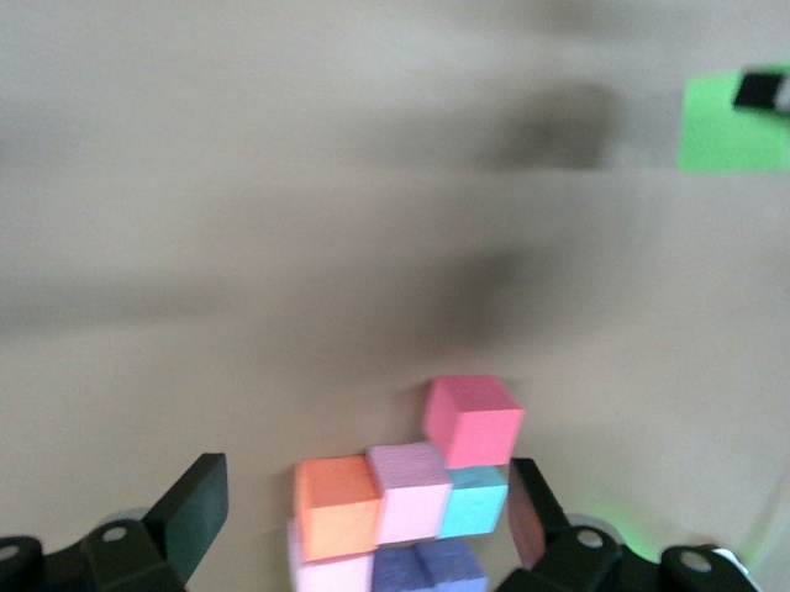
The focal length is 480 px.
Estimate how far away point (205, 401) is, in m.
0.385
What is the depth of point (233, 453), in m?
0.411
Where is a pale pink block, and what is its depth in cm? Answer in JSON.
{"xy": [343, 574], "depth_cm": 42.5}
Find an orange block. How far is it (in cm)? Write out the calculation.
Location: (338, 496)
Opposite edges: (334, 458), (342, 555)
Size in pixels = sqrt((342 - 334)^2 + (555 - 458)^2) = 97 px
Physical size: about 8.2 cm
Distance = focal length * physical size / size in pixels = 480 * 8.2 / 97 = 40.6 cm
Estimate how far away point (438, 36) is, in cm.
33.1
